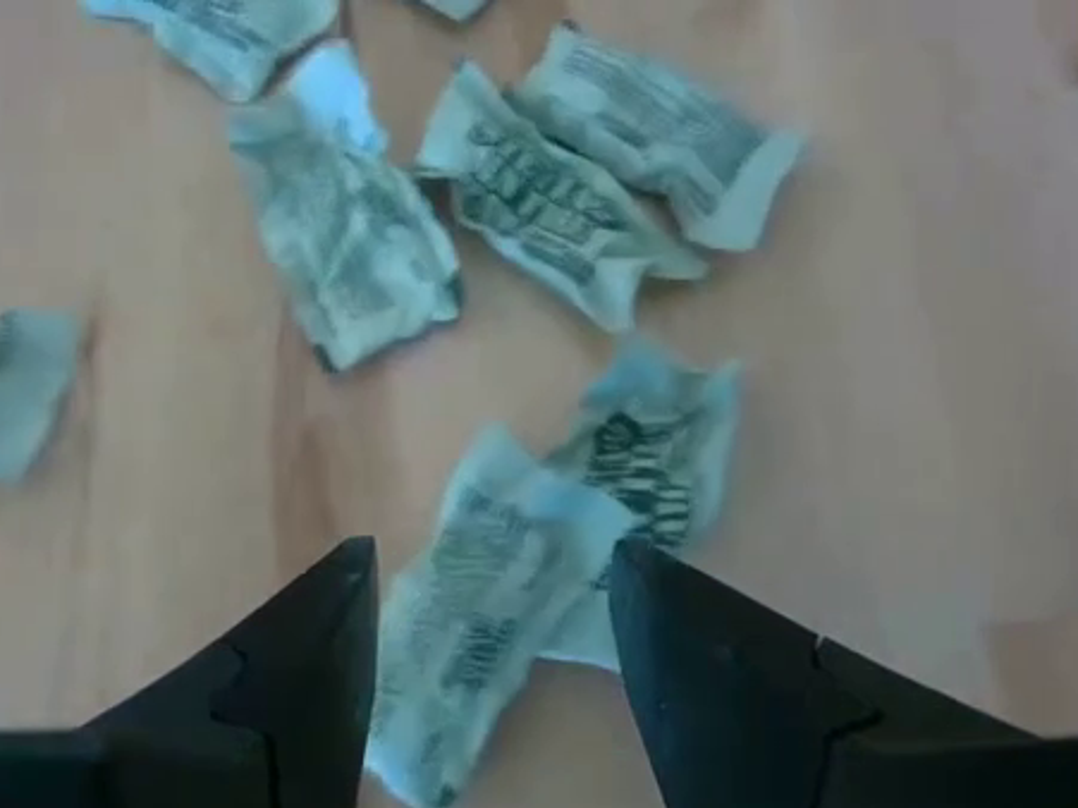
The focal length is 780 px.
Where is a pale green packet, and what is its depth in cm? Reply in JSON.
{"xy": [354, 237], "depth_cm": 14.0}
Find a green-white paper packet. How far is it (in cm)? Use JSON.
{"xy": [555, 216], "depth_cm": 13.6}
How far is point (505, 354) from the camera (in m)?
0.14
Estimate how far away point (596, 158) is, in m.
0.14
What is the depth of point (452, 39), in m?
0.15
